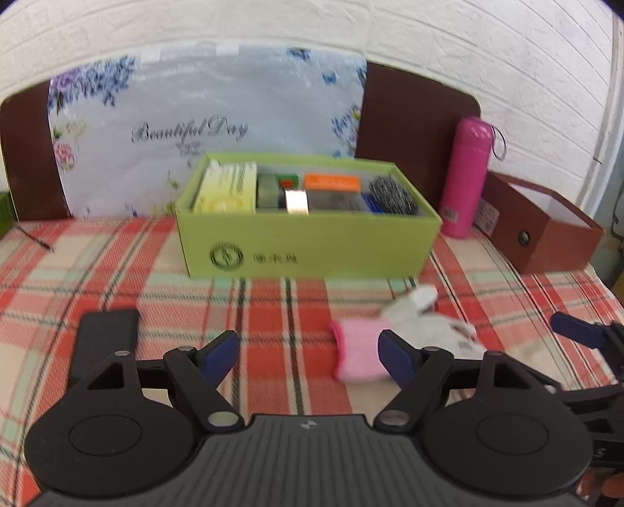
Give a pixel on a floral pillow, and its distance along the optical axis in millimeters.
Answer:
[207, 129], 352 millimeters

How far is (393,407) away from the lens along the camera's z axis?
6.3 cm

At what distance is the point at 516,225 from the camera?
0.383 metres

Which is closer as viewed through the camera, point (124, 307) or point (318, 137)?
point (124, 307)

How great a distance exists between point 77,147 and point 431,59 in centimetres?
56.5

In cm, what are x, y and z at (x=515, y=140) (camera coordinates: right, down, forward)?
(41.0, -24.5, 42.7)

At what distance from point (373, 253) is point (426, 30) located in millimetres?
358

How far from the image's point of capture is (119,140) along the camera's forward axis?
33.2cm

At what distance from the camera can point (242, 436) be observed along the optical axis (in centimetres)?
5.4

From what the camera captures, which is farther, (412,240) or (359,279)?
(359,279)

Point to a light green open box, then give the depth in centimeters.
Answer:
[308,250], 30.0 centimeters

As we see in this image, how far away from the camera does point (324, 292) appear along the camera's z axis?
1.044ft

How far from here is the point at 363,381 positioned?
0.238m

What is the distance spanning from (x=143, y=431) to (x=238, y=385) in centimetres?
18.3

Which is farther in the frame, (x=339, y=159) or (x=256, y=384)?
(x=339, y=159)

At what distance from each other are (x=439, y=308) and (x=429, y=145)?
0.260 m

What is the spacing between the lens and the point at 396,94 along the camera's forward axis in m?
0.353

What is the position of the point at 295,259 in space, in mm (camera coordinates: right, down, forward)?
(-14, -4, 307)

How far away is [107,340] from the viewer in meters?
0.221
